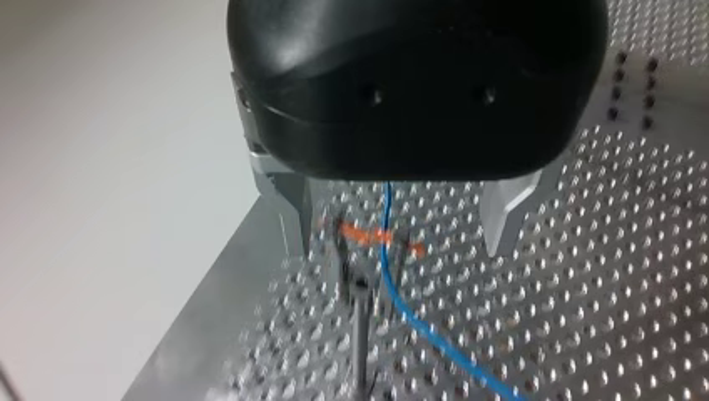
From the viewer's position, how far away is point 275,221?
1.292 feet

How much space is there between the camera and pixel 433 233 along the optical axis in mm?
386

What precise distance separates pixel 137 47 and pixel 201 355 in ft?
1.168

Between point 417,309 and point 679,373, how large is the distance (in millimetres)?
167

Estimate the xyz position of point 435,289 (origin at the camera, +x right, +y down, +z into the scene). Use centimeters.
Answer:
(5.3, 5.2, 35.8)

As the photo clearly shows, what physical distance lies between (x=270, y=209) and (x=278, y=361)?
0.125 metres

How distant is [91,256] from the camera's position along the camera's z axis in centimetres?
38.1

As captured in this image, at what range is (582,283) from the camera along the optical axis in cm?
35.7

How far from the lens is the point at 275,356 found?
0.329 meters

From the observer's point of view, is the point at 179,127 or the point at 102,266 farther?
the point at 179,127

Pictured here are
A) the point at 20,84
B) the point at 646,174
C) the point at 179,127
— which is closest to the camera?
the point at 646,174

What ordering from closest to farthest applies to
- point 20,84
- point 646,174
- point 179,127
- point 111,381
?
point 111,381, point 646,174, point 179,127, point 20,84

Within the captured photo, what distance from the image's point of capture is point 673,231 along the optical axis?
388mm

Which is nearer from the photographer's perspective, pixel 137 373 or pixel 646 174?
pixel 137 373

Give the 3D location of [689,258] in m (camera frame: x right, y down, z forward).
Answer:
(0.241, 0.031, 0.373)

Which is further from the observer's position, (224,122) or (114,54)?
(114,54)

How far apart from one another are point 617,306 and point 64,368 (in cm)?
36.9

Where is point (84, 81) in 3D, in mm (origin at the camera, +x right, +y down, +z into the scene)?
(-269, -132, 498)

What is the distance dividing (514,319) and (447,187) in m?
0.120

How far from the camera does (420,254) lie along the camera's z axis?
14.72 inches

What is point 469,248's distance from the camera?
37.8cm

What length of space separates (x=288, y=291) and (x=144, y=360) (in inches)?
4.00

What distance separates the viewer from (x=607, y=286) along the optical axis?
0.356 meters
